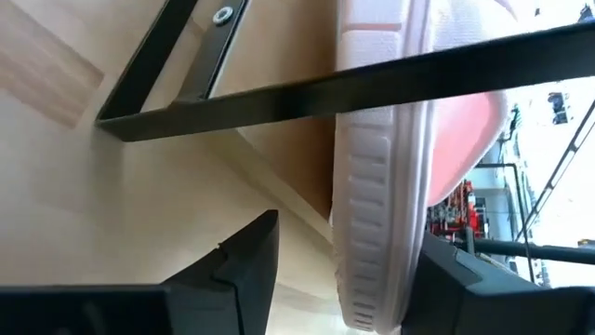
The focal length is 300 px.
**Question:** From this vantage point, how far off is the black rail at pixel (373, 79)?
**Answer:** 5.8 centimeters, roughly.

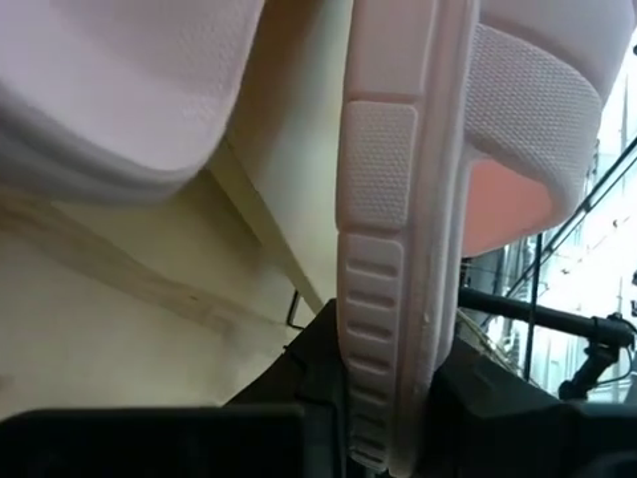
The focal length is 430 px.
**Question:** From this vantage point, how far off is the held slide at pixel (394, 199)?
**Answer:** 6.6 centimeters, roughly.

